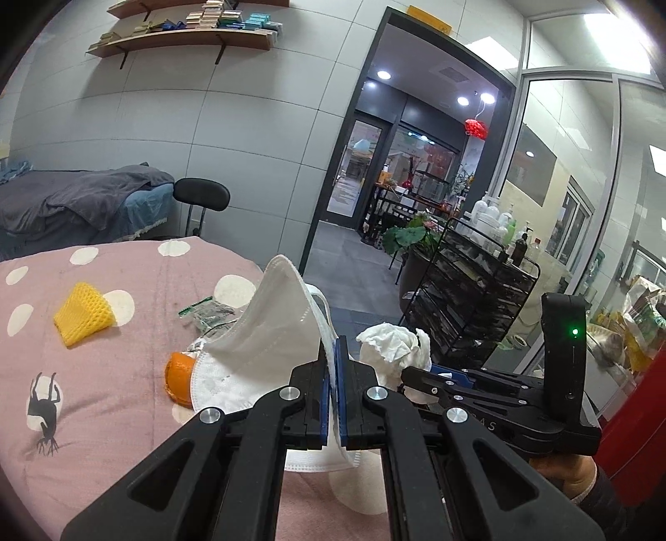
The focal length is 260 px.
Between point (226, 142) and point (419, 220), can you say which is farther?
point (419, 220)

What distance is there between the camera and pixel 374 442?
6.6 centimetres

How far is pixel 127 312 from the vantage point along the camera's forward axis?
0.27 metres

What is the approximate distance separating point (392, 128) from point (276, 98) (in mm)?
3540

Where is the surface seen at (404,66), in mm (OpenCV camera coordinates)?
(1001, -3035, 2598)

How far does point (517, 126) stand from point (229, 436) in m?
1.93

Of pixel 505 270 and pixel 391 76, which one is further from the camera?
pixel 391 76

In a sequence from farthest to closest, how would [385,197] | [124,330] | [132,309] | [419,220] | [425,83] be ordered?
[385,197] > [425,83] > [419,220] > [132,309] > [124,330]

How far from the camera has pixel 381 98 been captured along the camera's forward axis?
354.0 centimetres

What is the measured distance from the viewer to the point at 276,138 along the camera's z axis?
1103 millimetres

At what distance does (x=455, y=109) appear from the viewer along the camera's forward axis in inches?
132.62

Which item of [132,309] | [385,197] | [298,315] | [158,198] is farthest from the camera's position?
[385,197]

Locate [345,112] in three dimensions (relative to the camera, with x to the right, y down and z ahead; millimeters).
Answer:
(53, -836, 1080)

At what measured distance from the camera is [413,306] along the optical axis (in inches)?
57.81

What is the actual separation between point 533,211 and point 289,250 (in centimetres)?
180.2

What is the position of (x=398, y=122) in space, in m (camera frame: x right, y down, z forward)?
(1.130, -2.748, 3.784)

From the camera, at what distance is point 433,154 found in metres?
4.14

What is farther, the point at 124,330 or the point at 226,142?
the point at 226,142

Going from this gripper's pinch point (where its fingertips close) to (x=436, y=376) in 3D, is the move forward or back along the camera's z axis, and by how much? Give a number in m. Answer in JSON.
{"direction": "forward", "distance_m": 0.056}

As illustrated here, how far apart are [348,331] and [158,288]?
4.473 ft

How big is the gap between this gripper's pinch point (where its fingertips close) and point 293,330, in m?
0.03

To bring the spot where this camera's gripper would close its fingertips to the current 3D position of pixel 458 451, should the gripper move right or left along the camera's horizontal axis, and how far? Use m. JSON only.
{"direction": "right", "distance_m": 0.034}

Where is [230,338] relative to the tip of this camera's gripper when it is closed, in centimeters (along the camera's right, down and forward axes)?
(-7.0, 0.5, 2.8)

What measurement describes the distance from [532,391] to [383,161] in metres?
4.53

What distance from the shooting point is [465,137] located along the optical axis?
13.046 ft

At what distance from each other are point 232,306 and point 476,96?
4091 millimetres

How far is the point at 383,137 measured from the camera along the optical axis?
3.90 meters
